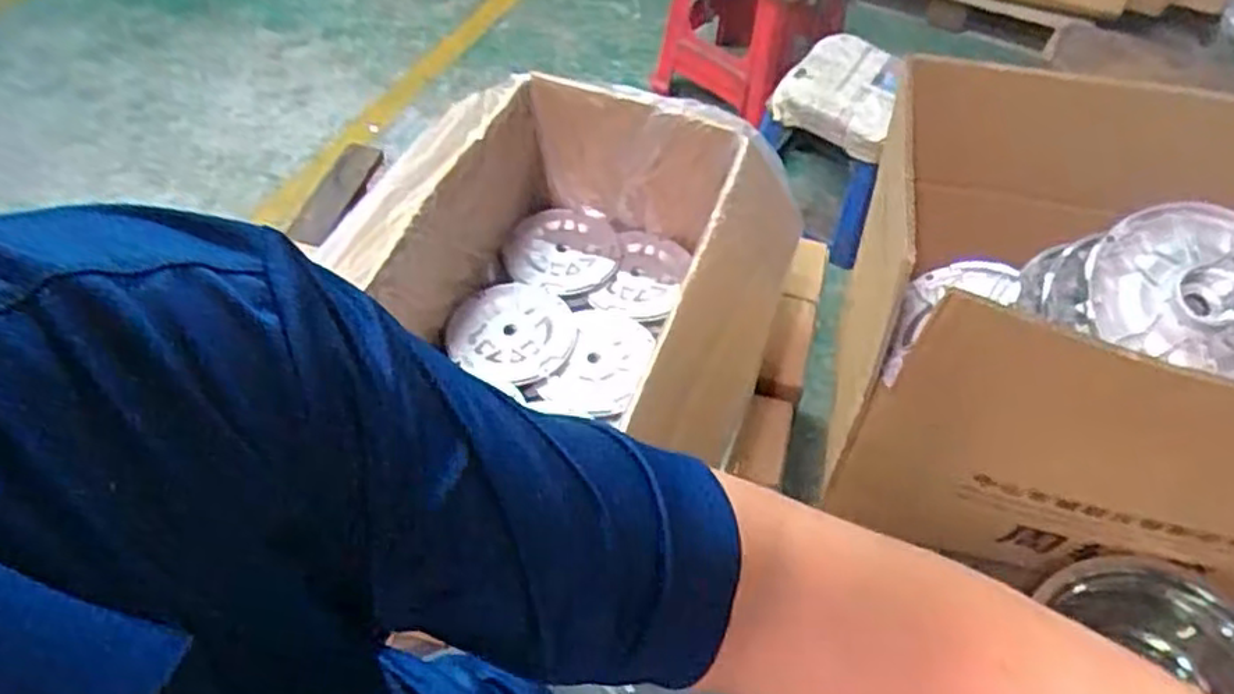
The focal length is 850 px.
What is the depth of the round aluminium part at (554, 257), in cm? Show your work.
Edges: (501, 253), (621, 253)
True size ≈ 14.5 cm
Apparent size = 621 - 501 = 120 px
Distance = focal length · true size / apparent size = 850 · 14.5 / 120 = 102.7 cm
